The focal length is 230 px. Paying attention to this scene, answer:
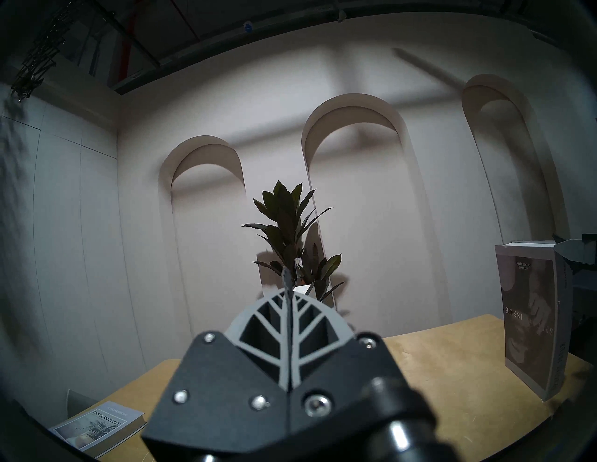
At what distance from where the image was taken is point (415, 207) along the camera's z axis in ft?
5.573

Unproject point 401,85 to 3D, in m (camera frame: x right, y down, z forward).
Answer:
(0.848, -1.122, 1.599)

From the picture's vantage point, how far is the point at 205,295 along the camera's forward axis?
6.332ft

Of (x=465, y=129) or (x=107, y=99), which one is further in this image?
(x=107, y=99)

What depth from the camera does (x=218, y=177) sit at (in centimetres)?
199.2

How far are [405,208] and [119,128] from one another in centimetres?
275.3

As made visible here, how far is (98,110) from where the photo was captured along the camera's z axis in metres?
1.701

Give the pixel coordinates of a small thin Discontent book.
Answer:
(96, 429)

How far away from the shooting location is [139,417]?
1.343 feet

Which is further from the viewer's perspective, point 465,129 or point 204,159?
point 204,159

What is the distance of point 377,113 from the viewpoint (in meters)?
1.804

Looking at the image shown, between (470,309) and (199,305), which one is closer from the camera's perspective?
(470,309)

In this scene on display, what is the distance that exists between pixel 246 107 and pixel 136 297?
1880 mm

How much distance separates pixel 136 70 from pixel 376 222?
12.653 ft

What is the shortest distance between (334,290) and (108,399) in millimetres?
1539

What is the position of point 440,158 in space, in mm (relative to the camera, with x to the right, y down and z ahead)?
(1062, -512, 1517)

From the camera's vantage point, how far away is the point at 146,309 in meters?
1.807

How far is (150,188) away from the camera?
6.146 feet
